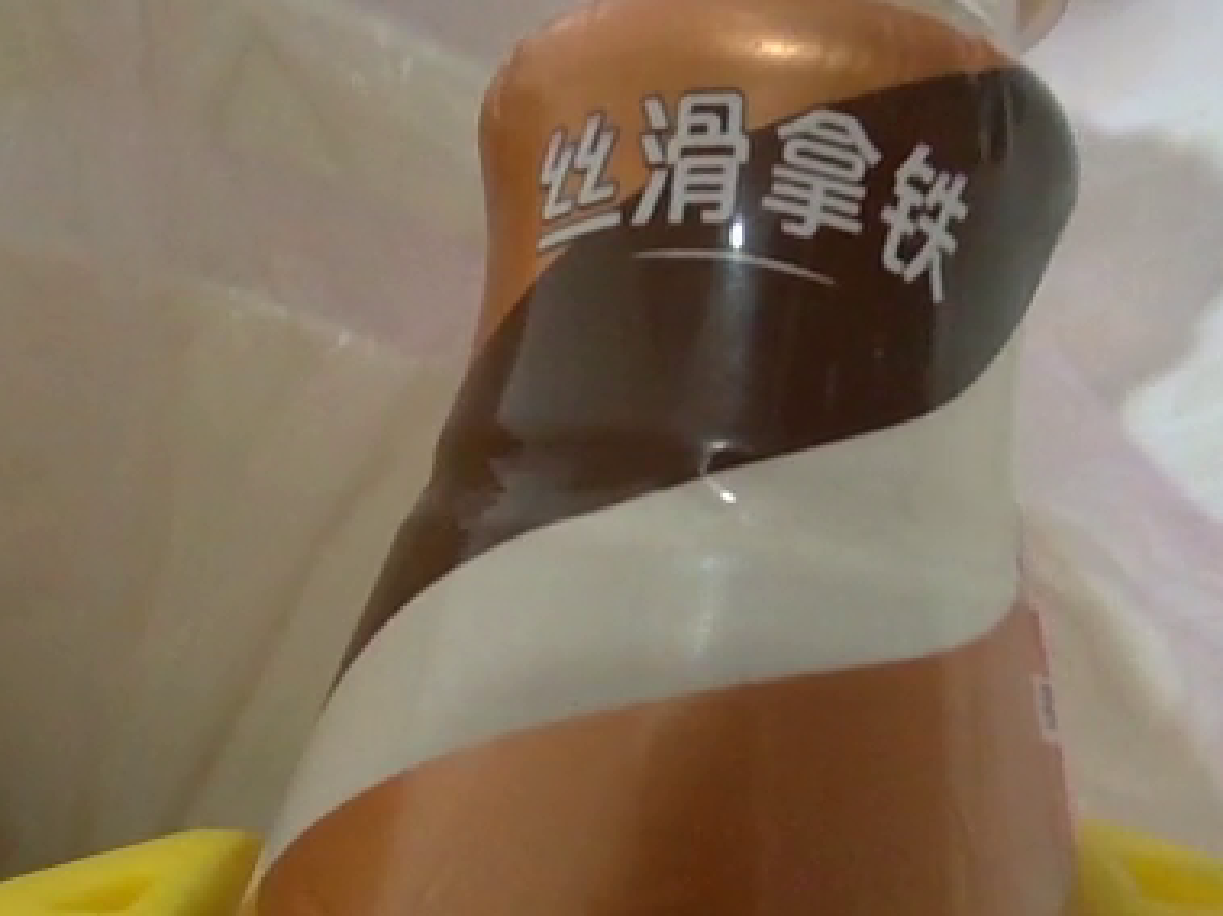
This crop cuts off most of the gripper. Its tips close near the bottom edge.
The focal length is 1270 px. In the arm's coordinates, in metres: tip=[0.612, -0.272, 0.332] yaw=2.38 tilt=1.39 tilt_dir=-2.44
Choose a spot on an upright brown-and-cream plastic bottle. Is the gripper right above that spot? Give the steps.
Upright brown-and-cream plastic bottle: at (714, 537)
Where the gripper would land: (621, 891)
Error right in the picture: about -0.013 m (measured in the arm's xy plane; from this camera angle, the point appears right of the landing spot)
Error up in the picture: about -0.002 m
Picture right, in the arm's axes = (cos(yaw), sin(yaw)) = (cos(2.38), sin(2.38)) = (-0.724, 0.690)
Picture up, in the arm's axes = (-sin(yaw), cos(yaw)) = (-0.690, -0.724)
Move = error right * picture right + error up * picture up = -0.013 * (-0.724, 0.690) + (-0.002) * (-0.690, -0.724) = (0.011, -0.008) m
Goal = tip + move = (0.612, -0.272) + (0.011, -0.008) = (0.623, -0.280) m
Length of the move = sqrt(0.011^2 + (-0.008)^2) = 0.014 m
Lined up (within 0.02 m)? 0.014 < 0.02, so yes
